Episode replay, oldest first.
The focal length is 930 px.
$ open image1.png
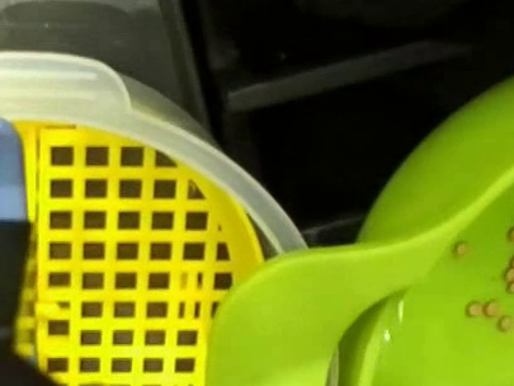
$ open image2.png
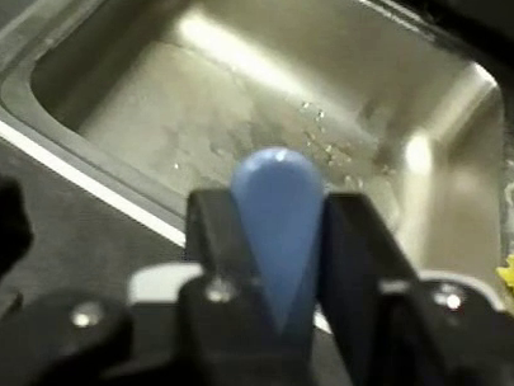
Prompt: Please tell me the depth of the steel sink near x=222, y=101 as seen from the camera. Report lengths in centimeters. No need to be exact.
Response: 96

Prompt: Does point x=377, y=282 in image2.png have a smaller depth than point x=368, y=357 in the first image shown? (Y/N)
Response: Y.

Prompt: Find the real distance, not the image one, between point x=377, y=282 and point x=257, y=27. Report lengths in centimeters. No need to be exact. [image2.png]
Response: 90

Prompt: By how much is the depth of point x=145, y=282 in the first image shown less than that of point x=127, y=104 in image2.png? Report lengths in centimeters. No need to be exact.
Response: 56

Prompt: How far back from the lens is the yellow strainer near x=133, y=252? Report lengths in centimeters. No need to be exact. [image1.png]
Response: 30

